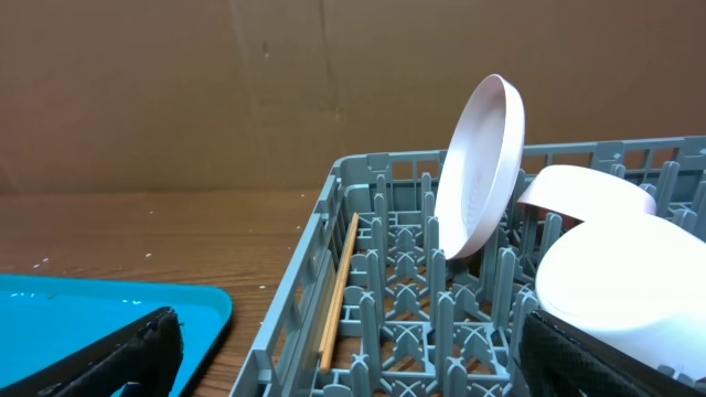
1. How far should the hand move laterally to line up with the thin wooden stick at (344, 265)?
0.3 inches to the left.
2. Is the white bowl at (483, 156) left or right of the robot hand?
A) left
B) right
B) right
3. How far must you still advance to be level with the thin wooden stick at (344, 265)?
A) 5.1 inches
B) 9.8 inches
B) 9.8 inches
4. By how much should the gripper move forward to bring its tips level with the dish rack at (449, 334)?
A) 3.1 inches
B) 2.1 inches
C) 1.5 inches
D) 4.4 inches
D) 4.4 inches
5. How far from the camera would you say the white bowl at (483, 156) is?
A) 3.4 inches
B) 14.9 inches
C) 9.1 inches
D) 5.6 inches
B) 14.9 inches
6. Is the tool tip left of the dish rack?
A) No
B) Yes
B) Yes
